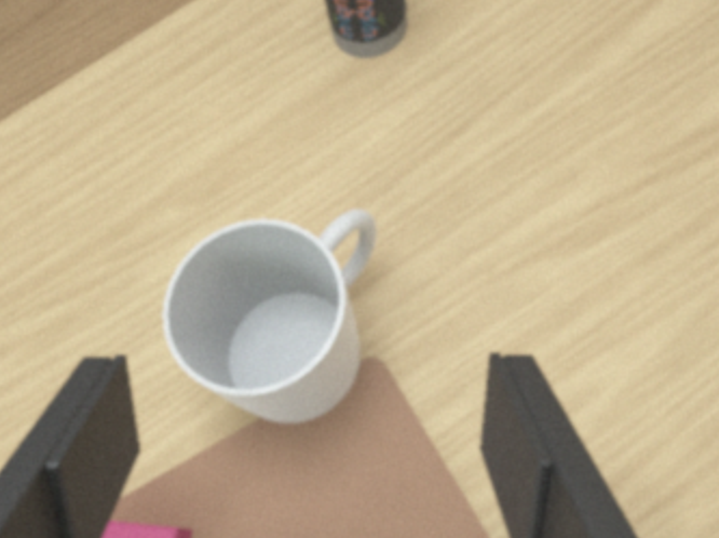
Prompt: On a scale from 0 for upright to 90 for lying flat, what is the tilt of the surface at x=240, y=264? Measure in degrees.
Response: 2°.

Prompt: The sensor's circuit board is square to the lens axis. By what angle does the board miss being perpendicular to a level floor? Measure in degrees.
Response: 65°.

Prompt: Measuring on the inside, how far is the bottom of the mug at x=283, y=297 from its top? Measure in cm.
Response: 8.3 centimetres.

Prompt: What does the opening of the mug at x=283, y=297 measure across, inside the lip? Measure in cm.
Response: 8.2 centimetres.

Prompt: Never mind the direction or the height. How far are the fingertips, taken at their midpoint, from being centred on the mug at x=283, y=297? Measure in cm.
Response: 10.3 centimetres.

